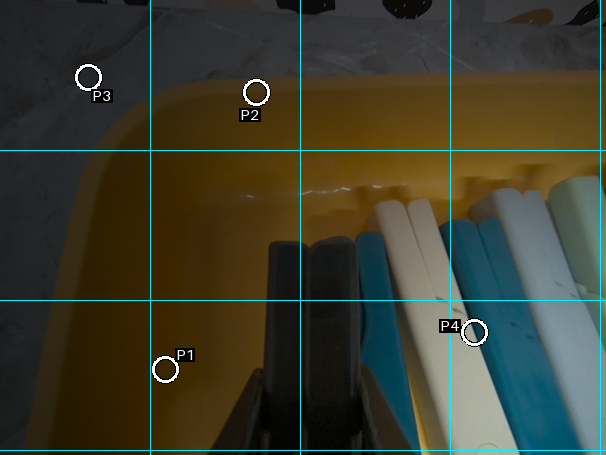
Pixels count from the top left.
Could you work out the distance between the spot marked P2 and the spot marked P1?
13.1 centimetres

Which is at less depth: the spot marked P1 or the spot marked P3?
the spot marked P1

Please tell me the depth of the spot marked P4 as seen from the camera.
12.7 centimetres

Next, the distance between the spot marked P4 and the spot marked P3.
29.9 centimetres

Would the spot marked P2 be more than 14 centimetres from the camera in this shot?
no

